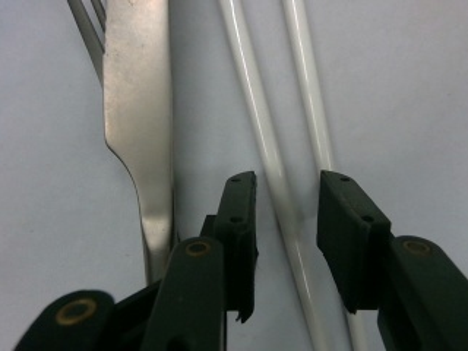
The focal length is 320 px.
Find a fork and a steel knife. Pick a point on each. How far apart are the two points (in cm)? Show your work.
Fork: pixel (87, 28), depth ≈ 10.8 cm
Steel knife: pixel (139, 110), depth ≈ 9.6 cm
Difference in the image plane ≈ 3.9 cm
Depth difference = 10.8 - 9.6 = 1.2 cm
Straight-line distance = √(difference in the image plane² + depth difference²) = √(3.9² + 1.2²) = 4.1 cm
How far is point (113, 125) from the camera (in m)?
0.10
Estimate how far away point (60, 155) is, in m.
0.11
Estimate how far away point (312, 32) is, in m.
0.11
